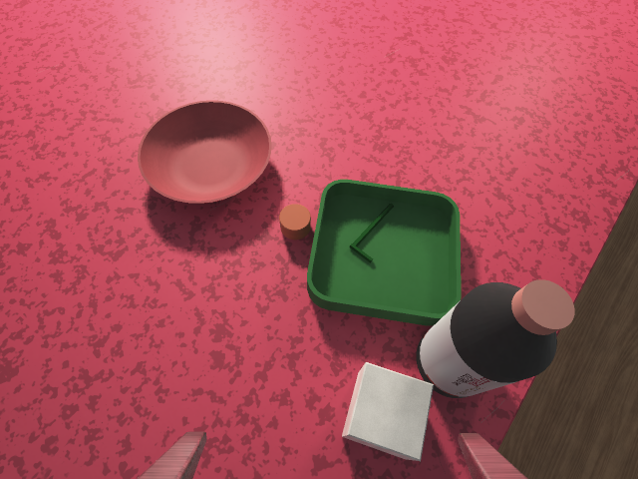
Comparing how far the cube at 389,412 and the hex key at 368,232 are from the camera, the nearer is the cube.
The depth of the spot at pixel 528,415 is 118.7 cm.
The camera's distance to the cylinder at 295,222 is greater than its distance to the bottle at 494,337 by 17.2 cm.
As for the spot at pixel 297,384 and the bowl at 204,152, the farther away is the bowl at 204,152.
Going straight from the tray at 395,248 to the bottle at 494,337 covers 19.1 cm.
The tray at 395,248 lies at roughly 43.1 cm from the camera.
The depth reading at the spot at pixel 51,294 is 40.0 cm.
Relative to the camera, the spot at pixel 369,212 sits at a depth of 45.3 cm.
